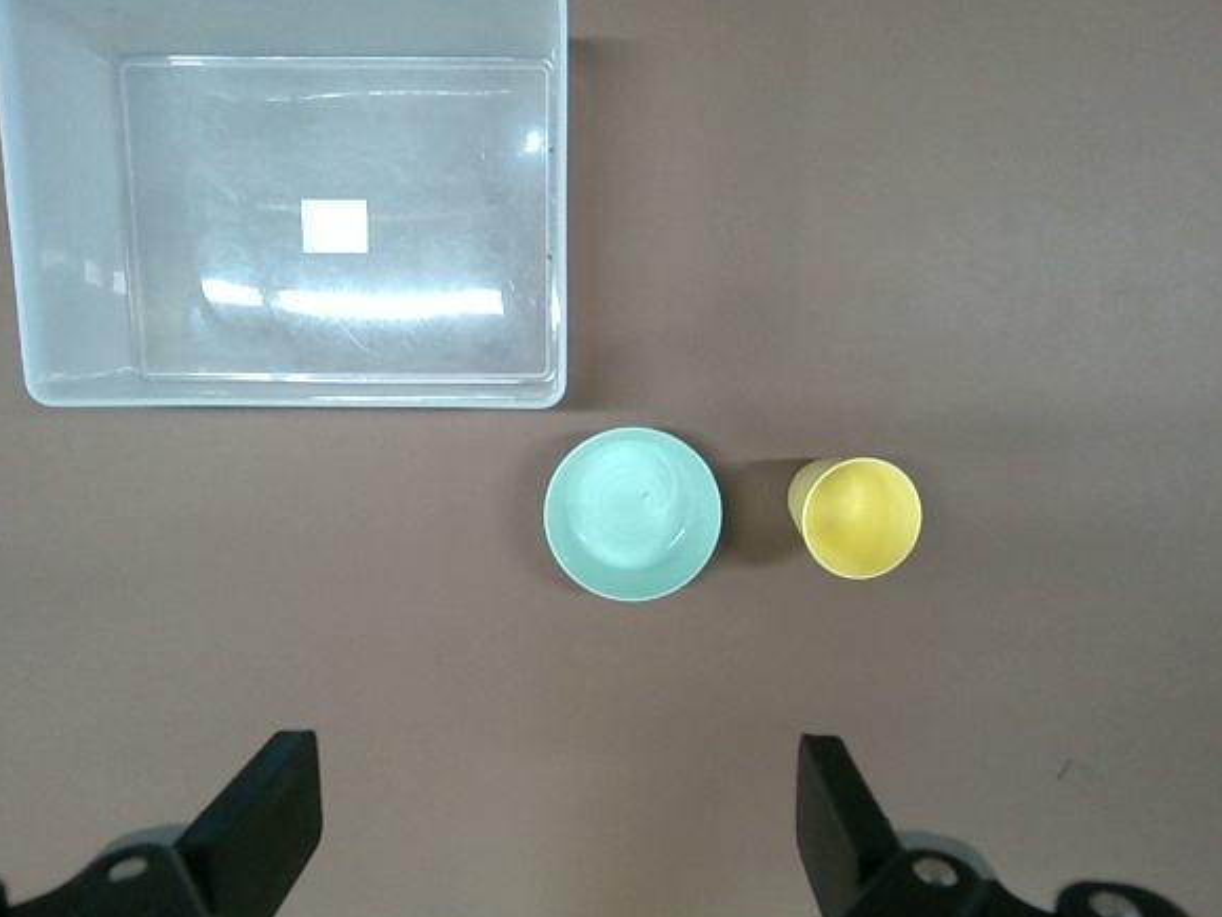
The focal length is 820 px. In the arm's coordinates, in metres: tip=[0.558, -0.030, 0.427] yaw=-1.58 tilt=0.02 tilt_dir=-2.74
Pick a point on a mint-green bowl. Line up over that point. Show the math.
Mint-green bowl: at (633, 513)
Going straight down, the gripper lands at: (590, 497)
Error right in the picture: about 0.030 m
Error up in the picture: about -0.012 m
Picture right, in the arm's axes = (cos(yaw), sin(yaw)) = (cos(-1.58), sin(-1.58)) = (-0.009, -1.000)
Picture up, in the arm's axes = (-sin(yaw), cos(yaw)) = (1.000, -0.009)
Move = error right * picture right + error up * picture up = 0.030 * (-0.009, -1.000) + (-0.012) * (1.000, -0.009) = (-0.012, -0.030) m
Target = tip + move = (0.558, -0.030) + (-0.012, -0.030) = (0.546, -0.060) m
Length of the move = sqrt((-0.012)^2 + (-0.030)^2) = 0.032 m
Lined up already (within 0.02 m)? 0.032 >= 0.02, so no
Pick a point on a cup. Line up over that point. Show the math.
Cup: at (852, 506)
Going straight down, the gripper lands at: (590, 497)
Error right in the picture: about 0.184 m
Error up in the picture: about -0.008 m
Picture right, in the arm's axes = (cos(yaw), sin(yaw)) = (cos(-1.58), sin(-1.58)) = (-0.009, -1.000)
Picture up, in the arm's axes = (-sin(yaw), cos(yaw)) = (1.000, -0.009)
Move = error right * picture right + error up * picture up = 0.184 * (-0.009, -1.000) + (-0.008) * (1.000, -0.009) = (-0.010, -0.184) m
Target = tip + move = (0.558, -0.030) + (-0.010, -0.184) = (0.548, -0.214) m
Length of the move = sqrt((-0.010)^2 + (-0.184)^2) = 0.184 m
Lined up already (within 0.02 m)? 0.184 >= 0.02, so no
